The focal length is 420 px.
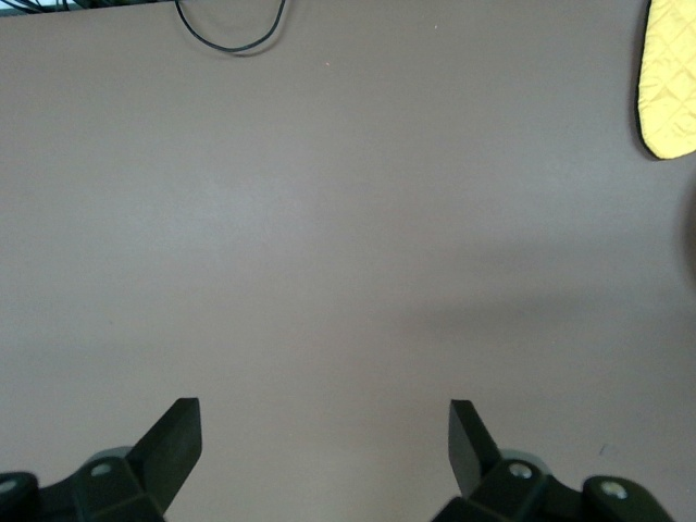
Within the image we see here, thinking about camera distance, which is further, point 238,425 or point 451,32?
point 238,425

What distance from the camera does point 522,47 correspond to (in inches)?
22.54

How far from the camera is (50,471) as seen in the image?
0.647 m

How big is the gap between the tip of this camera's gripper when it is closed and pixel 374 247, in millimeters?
448

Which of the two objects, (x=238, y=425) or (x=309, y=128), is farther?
(x=238, y=425)

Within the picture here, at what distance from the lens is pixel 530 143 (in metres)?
0.582

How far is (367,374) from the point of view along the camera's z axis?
0.617 m

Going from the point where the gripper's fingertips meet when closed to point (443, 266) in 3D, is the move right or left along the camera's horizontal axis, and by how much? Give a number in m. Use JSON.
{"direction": "right", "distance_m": 0.141}

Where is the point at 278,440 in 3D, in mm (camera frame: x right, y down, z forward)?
(-109, 263, 630)

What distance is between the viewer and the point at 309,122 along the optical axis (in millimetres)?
591

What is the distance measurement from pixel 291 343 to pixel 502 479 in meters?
0.532

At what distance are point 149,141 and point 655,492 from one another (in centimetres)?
89.6

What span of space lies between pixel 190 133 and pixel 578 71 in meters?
0.545

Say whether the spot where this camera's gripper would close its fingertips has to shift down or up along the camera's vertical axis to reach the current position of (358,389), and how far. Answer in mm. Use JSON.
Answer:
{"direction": "down", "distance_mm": 120}

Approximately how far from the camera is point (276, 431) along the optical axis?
2.064ft

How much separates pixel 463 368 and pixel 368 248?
22.2 centimetres

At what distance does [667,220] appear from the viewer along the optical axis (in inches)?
23.01

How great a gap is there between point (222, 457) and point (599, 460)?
56.2 centimetres

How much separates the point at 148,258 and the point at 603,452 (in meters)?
0.725

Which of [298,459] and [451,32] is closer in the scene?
[451,32]

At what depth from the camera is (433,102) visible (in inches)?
22.93

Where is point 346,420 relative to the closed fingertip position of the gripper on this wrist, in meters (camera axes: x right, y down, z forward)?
(0.003, 0.167, 0.459)

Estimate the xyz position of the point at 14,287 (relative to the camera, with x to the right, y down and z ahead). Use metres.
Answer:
(-0.503, 0.033, 0.624)

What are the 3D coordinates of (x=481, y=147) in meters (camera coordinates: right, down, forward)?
(0.181, -0.165, 0.585)

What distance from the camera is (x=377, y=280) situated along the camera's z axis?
60.5 centimetres
